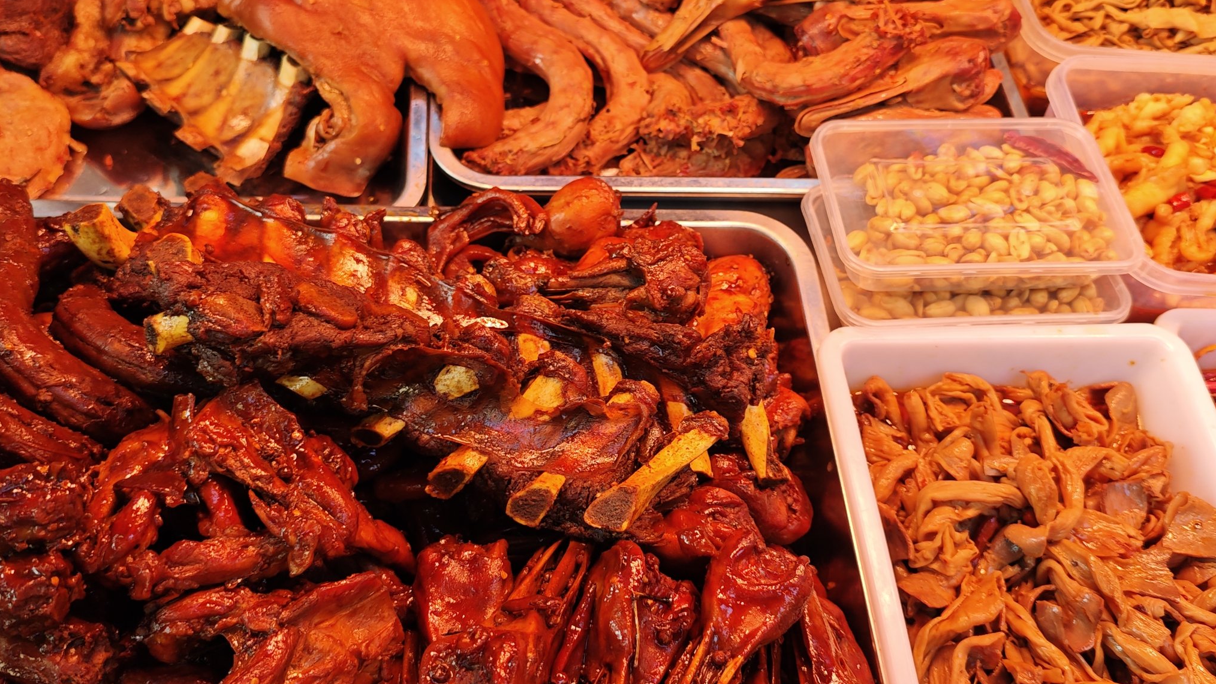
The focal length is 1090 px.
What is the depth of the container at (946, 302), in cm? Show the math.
Opposite edges: (801, 211), (1130, 306)
Real span ≈ 20.6 cm
Span in the image = √((1130 - 801)² + (306 - 211)²) = 342 px
Distance = focal length · real span / span in the image = 1090 · 20.6 / 342 = 65.7 cm
